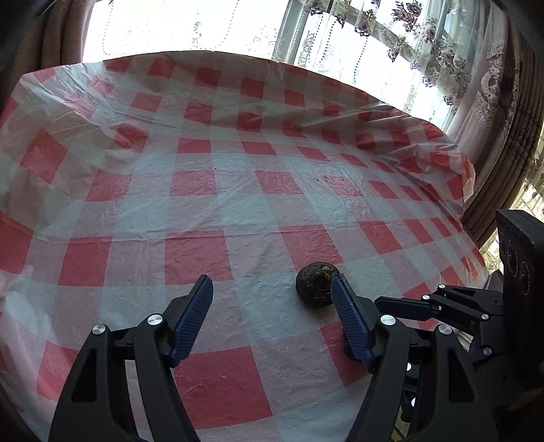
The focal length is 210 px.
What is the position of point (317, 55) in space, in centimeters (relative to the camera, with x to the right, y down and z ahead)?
(13.9, -53.2, 48.6)

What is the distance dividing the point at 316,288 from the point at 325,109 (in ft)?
1.69

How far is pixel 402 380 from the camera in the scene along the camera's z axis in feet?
0.14

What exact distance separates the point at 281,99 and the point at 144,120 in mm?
327

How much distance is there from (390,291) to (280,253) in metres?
0.13

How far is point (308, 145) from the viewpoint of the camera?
428 millimetres

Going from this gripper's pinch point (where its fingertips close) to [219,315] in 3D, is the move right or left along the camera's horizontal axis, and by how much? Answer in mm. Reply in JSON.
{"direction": "left", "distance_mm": 40}

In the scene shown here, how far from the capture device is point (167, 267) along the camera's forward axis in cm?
15.6

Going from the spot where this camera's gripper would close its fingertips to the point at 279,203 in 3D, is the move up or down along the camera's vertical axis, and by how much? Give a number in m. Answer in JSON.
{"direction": "up", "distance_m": 0.062}

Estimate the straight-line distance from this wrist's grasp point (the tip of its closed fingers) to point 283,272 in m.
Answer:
0.05

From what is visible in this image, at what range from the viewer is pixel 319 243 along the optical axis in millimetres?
218

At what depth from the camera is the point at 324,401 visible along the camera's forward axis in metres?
0.11

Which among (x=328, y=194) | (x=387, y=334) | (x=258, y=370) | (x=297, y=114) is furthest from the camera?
(x=297, y=114)

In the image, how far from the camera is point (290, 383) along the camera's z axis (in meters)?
0.12

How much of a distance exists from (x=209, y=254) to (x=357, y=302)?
130 millimetres

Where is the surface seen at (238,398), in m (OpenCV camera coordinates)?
(-0.022, 0.112, 0.100)

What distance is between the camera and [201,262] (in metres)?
0.17

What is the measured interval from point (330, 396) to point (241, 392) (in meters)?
0.06

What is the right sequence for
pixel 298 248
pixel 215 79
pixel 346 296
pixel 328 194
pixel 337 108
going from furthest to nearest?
pixel 337 108 > pixel 215 79 > pixel 328 194 > pixel 298 248 > pixel 346 296

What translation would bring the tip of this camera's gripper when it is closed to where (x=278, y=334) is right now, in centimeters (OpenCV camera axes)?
(0.5, 4.6, 1.0)

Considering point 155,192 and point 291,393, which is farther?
point 155,192

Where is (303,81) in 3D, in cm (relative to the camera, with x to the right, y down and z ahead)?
(8.1, -39.0, 46.7)

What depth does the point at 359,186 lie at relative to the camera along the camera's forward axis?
1.123 ft

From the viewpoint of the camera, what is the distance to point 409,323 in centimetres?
16.8

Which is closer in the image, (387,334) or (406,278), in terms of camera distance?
(387,334)

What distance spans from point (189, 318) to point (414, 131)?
0.66 m

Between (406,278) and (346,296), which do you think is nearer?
(346,296)
